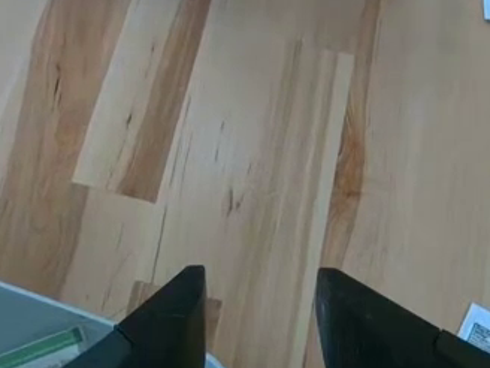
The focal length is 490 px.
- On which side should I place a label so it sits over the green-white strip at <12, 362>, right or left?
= left
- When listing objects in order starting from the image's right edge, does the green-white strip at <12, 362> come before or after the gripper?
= after
